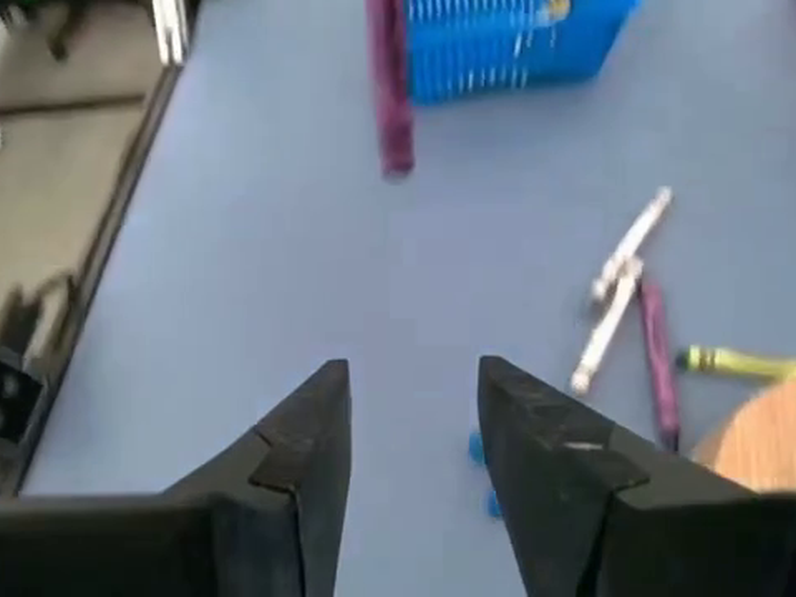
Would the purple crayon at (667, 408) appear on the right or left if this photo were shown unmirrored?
right
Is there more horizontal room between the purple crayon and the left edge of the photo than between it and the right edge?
yes
